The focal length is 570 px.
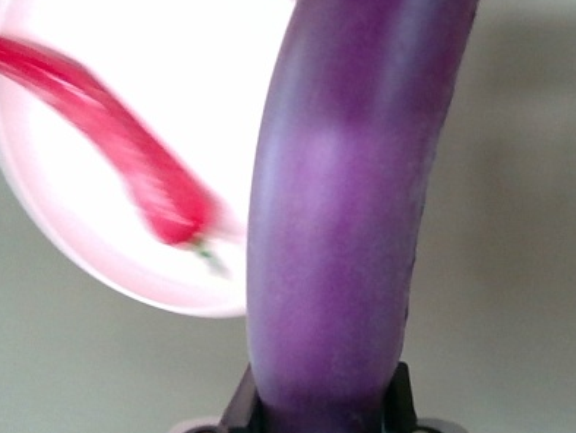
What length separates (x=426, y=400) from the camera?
32.0 cm

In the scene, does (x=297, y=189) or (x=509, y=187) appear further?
(x=509, y=187)

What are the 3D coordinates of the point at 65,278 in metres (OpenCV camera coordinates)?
(-0.143, 0.039, 0.390)

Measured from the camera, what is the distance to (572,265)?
0.255 m

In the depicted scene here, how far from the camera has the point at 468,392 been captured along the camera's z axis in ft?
1.007

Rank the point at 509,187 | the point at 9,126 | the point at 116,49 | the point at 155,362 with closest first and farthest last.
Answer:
1. the point at 509,187
2. the point at 116,49
3. the point at 9,126
4. the point at 155,362

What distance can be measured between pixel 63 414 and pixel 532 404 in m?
0.336

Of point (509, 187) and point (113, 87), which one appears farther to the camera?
point (113, 87)

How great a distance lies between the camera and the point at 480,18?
22.8 centimetres

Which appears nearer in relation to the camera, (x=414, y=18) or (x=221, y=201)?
(x=414, y=18)

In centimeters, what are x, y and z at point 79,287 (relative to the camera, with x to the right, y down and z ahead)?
(-13.3, 4.5, 38.8)

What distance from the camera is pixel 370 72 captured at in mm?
101

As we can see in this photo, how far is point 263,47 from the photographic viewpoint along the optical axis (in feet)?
0.872

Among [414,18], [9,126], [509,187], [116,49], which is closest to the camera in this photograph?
[414,18]

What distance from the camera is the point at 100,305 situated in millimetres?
388

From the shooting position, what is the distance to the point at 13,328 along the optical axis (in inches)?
16.99

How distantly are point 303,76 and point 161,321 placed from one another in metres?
0.293

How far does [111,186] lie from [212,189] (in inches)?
2.48

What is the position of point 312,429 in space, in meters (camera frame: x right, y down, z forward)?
(0.006, 0.047, 0.130)

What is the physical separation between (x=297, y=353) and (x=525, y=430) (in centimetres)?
23.8

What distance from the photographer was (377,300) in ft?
0.385

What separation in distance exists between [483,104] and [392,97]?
0.159m

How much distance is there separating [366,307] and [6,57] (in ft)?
0.886
